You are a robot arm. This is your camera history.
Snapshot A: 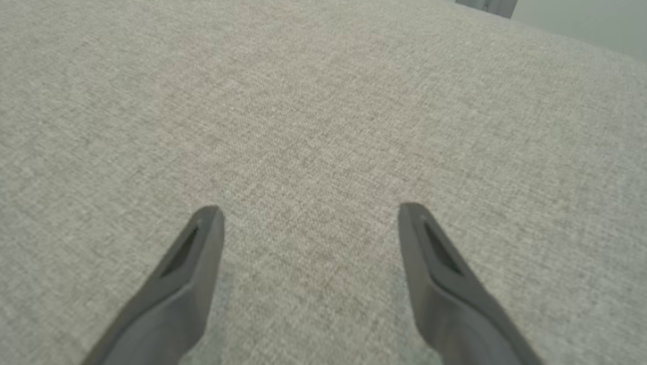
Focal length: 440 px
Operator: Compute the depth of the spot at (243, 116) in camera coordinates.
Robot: about 16cm
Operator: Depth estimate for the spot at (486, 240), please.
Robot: about 13cm
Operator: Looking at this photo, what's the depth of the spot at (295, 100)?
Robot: about 17cm
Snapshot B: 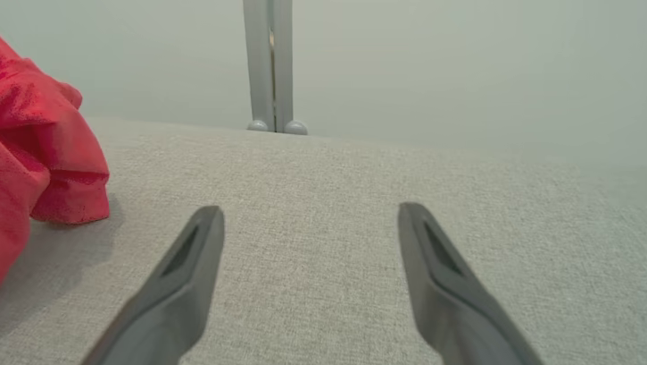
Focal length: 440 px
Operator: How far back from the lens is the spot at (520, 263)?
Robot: about 28cm
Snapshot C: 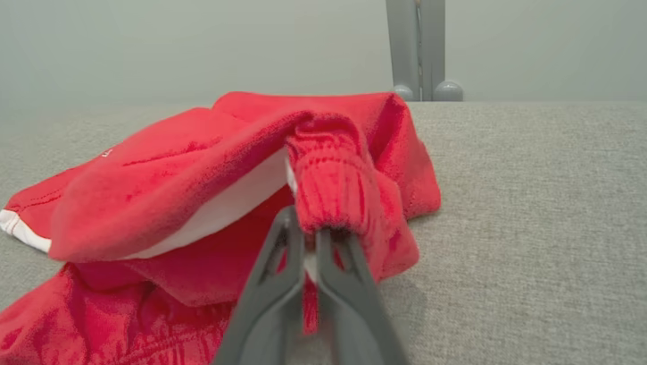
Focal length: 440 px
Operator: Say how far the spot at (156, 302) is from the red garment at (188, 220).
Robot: about 7cm
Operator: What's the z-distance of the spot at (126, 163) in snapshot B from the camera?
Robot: about 37cm
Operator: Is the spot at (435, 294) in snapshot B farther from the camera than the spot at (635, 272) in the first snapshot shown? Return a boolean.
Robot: false
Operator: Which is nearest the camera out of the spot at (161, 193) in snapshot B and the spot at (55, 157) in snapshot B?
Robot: the spot at (55, 157) in snapshot B
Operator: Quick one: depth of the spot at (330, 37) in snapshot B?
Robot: about 68cm
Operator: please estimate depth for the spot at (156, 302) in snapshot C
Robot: about 17cm
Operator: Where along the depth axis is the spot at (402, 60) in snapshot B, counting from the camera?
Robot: about 68cm
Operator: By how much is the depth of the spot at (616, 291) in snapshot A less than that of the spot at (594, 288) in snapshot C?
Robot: 5cm
